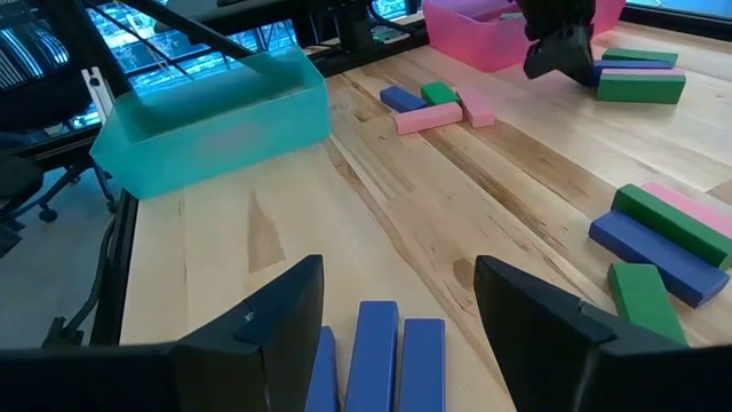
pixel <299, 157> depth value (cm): 42.5
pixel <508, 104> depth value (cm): 43.4
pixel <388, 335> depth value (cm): 22.5
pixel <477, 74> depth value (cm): 51.0
